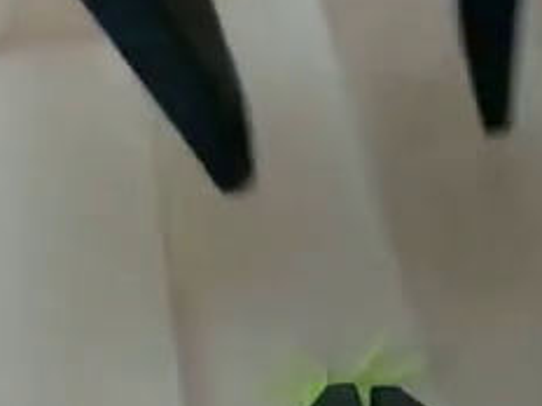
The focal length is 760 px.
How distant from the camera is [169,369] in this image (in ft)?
0.483

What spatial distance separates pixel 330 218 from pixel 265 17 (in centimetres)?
6.0

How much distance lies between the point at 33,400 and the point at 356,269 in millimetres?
70

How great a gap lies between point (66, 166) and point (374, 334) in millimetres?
85

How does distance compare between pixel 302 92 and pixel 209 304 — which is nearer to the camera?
pixel 209 304

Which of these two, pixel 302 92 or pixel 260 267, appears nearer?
pixel 260 267

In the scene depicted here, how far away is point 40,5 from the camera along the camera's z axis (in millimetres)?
212

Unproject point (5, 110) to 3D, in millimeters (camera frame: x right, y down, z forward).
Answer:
(-66, -22, 195)

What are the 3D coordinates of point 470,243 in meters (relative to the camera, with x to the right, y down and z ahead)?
(0.039, 0.008, 0.147)

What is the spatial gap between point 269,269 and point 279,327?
0.043 feet

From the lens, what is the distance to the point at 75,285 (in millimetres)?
163

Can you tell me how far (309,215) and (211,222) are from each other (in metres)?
0.021

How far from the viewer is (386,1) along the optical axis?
184mm

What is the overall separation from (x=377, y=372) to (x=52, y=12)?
133mm

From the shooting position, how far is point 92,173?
178 millimetres

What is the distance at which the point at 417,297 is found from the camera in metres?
0.144

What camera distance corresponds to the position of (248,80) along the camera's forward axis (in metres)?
0.181

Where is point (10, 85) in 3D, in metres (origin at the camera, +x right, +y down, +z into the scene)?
(-0.066, -0.029, 0.199)

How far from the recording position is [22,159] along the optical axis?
0.185 metres

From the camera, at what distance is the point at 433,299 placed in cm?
14.3
